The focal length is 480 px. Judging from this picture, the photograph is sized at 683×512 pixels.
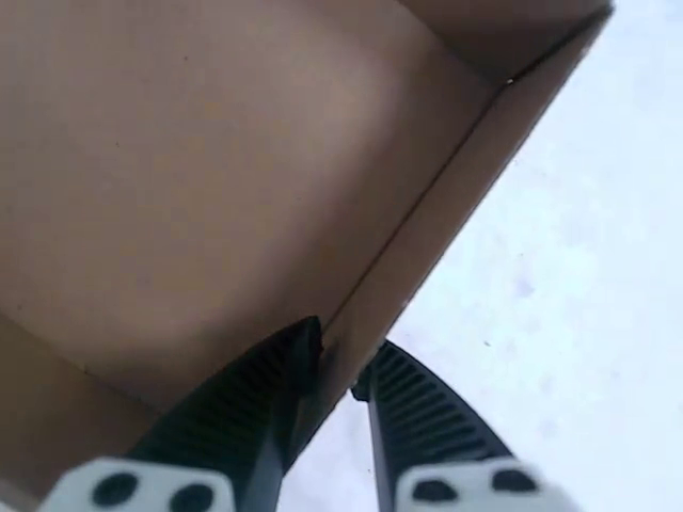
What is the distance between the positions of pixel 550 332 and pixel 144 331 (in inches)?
5.13

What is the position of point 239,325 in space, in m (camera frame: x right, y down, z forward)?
(-0.029, 0.023, 0.148)

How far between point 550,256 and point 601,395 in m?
0.051

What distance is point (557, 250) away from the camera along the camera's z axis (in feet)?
0.531

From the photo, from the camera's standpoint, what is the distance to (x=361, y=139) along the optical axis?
144 millimetres

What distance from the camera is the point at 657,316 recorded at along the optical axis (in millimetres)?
167

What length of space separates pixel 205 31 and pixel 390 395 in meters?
0.112

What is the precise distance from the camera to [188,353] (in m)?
0.148

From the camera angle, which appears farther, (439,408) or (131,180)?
(131,180)

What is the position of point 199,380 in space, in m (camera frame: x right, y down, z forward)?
(-0.042, 0.040, 0.148)

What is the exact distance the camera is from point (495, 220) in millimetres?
159

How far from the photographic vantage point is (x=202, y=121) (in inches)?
5.60

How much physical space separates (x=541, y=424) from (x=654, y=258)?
6.8cm

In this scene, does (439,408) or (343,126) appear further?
(343,126)

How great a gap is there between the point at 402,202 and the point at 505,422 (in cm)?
8.2

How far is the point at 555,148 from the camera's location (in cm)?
16.0

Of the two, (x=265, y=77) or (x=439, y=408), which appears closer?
(x=439, y=408)

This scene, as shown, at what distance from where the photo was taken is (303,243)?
0.483 feet

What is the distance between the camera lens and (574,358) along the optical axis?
16.4cm

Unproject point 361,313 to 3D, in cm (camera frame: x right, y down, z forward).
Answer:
(0.6, 1.6, 12.2)
